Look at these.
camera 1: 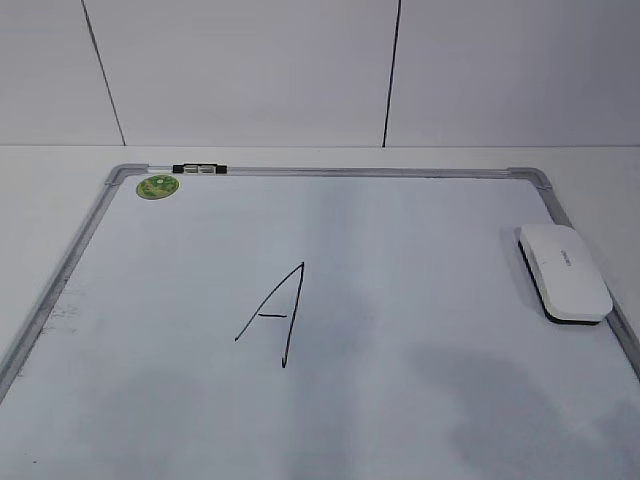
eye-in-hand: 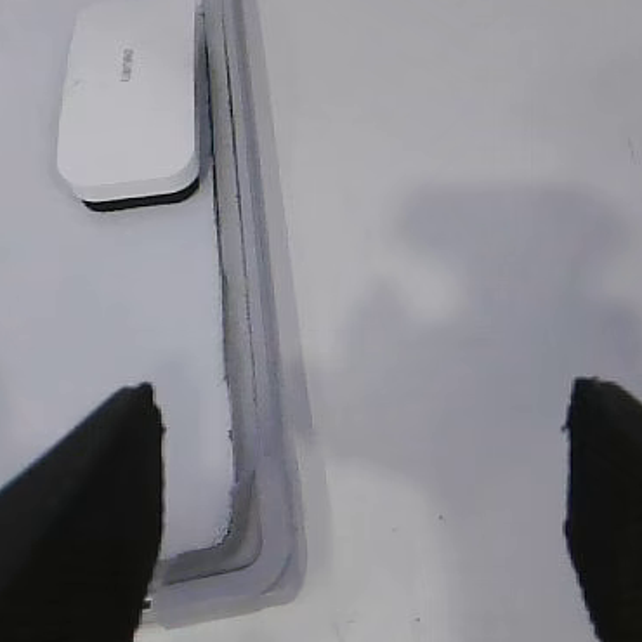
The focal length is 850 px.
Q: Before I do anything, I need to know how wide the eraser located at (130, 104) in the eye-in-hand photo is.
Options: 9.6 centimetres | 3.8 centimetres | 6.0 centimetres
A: 6.0 centimetres
